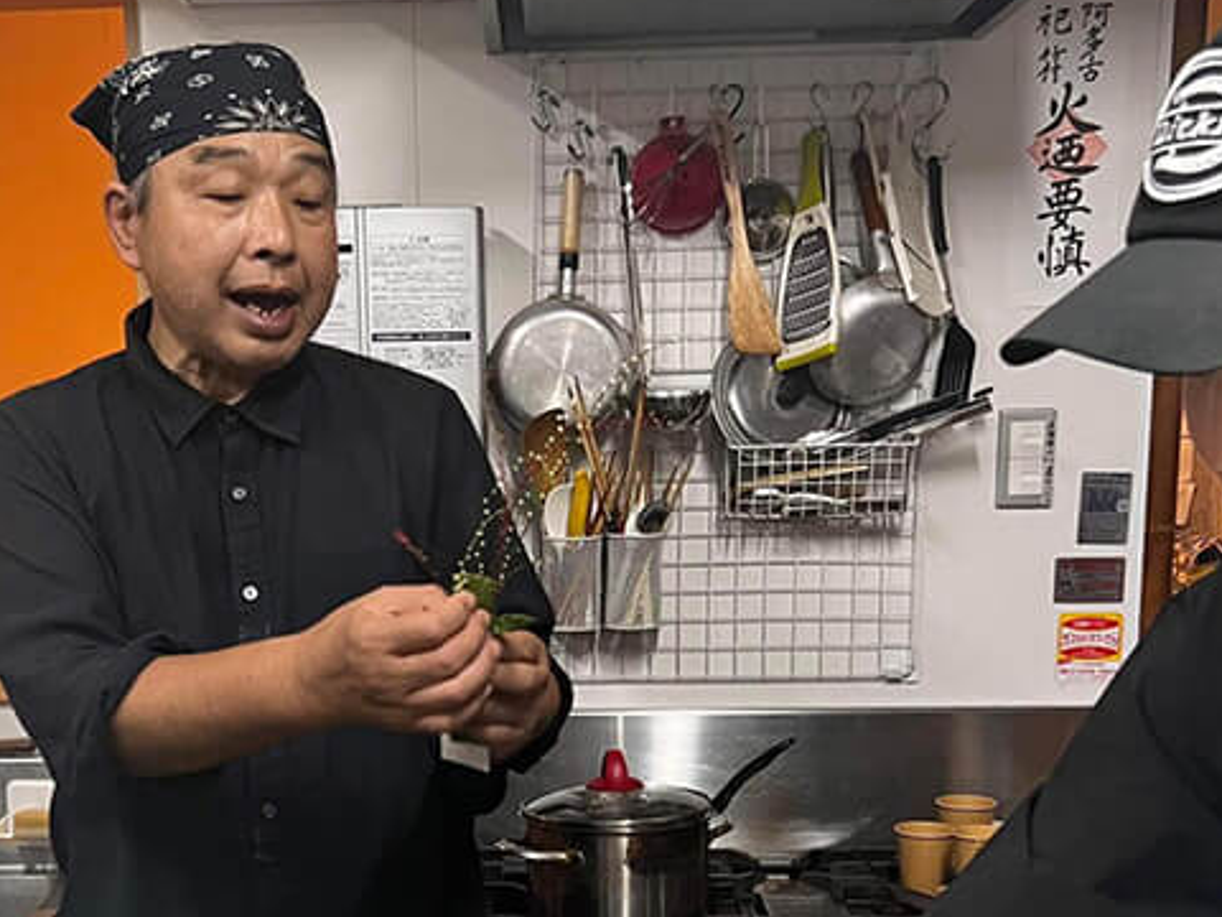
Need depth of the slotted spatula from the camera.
288 cm
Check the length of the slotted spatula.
27 cm
